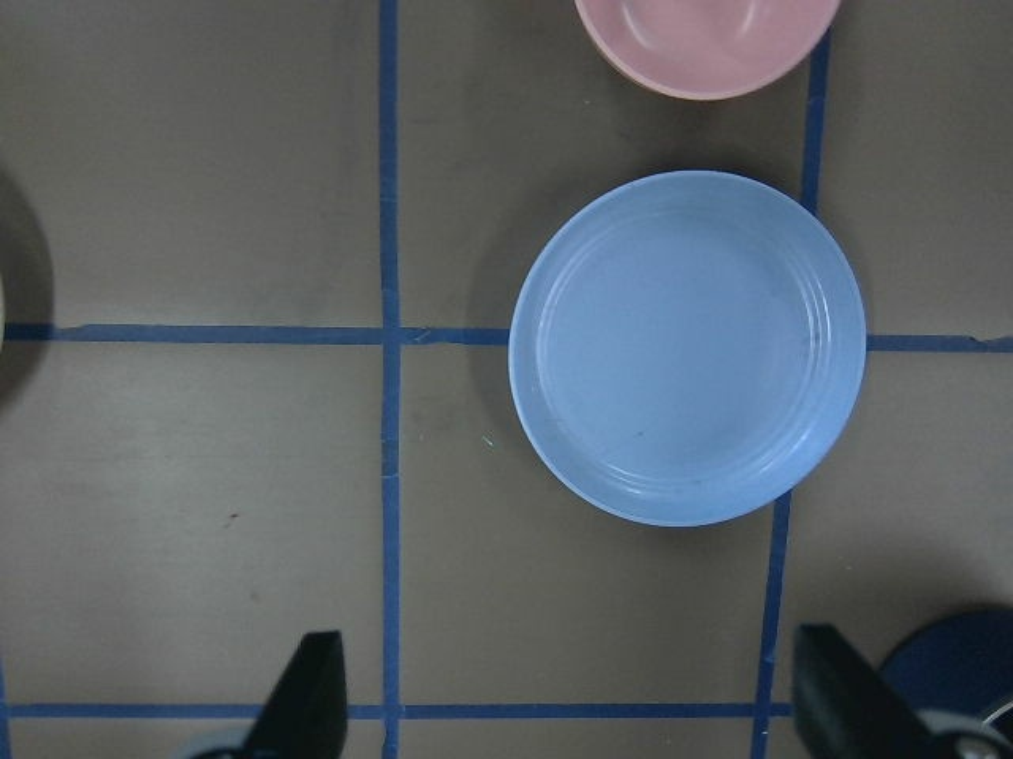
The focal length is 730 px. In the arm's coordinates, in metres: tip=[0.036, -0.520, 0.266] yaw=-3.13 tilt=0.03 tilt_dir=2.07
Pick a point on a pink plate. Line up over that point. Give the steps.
Pink plate: pixel (684, 48)
Spot straight below the gripper: (525, 426)
Gap right in the picture ≈ 0.089 m
Gap up in the picture ≈ 0.208 m
Picture right, in the arm's axes = (cos(yaw), sin(yaw)) = (cos(-3.13), sin(-3.13)) = (-1.000, -0.012)
Picture up, in the arm's axes = (-sin(yaw), cos(yaw)) = (0.012, -1.000)
Move = gap right · picture right + gap up · picture up = 0.089 · (-1.000, -0.012) + 0.208 · (0.012, -1.000) = (-0.087, -0.209) m
New position = tip + move = (0.036, -0.520) + (-0.087, -0.209) = (-0.051, -0.729) m
Length of the move = √((-0.087)² + (-0.209)²) = 0.226 m
Lined up already (within 0.02 m)? 0.226 ≥ 0.02, so no
